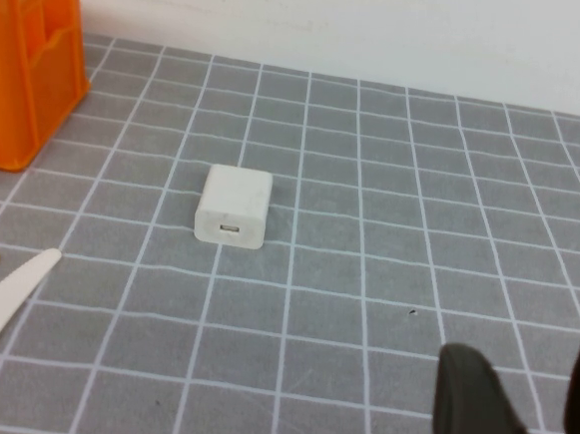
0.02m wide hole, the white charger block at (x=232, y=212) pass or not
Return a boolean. false
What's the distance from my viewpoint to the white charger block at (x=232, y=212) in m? 0.387m
